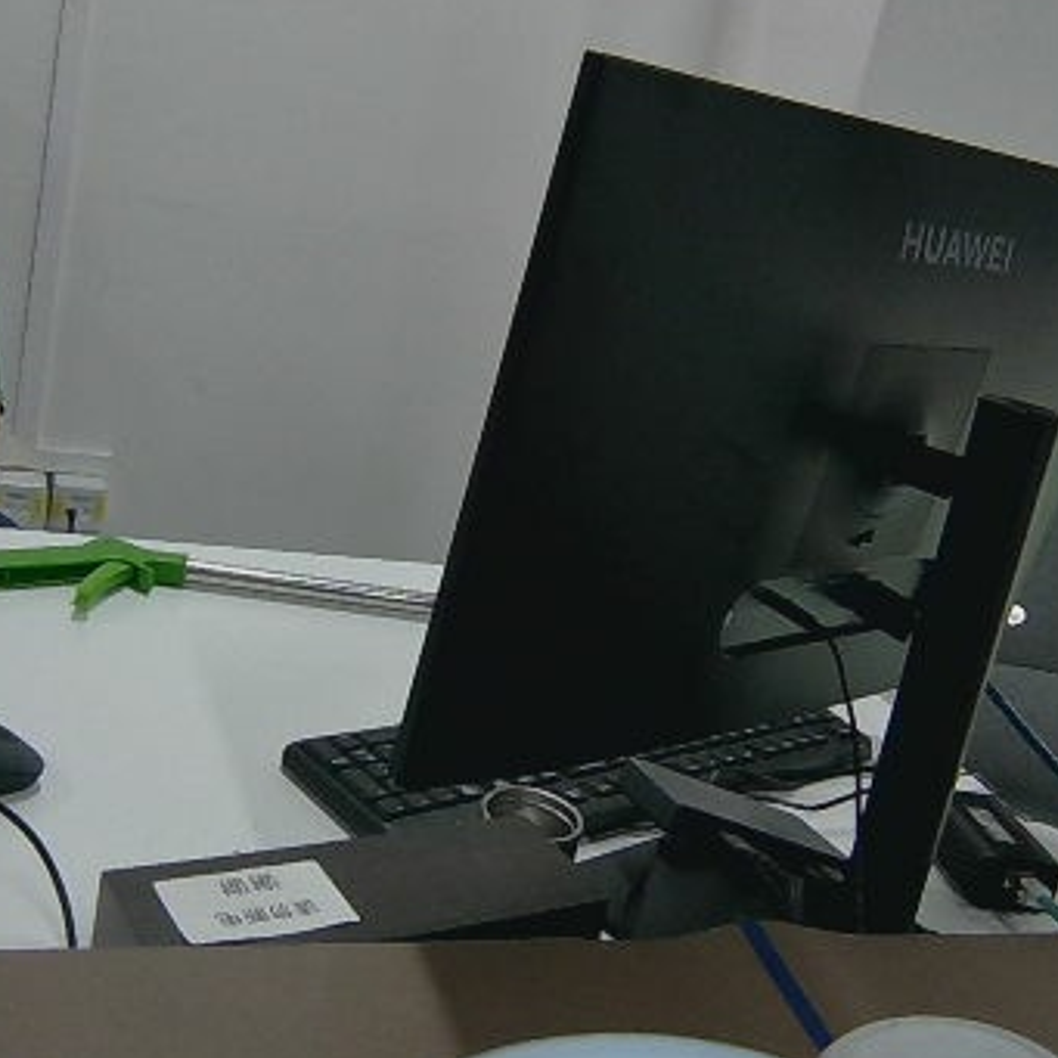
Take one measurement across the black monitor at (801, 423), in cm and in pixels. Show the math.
Real span ≈ 30.9 cm
Edge pixels: (717, 730), (883, 125)
Span in pixels = √((883 - 717)² + (730 - 125)²) = 627 px
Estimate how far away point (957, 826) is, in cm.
93.0
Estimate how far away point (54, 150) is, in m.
2.208
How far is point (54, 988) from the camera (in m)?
0.502
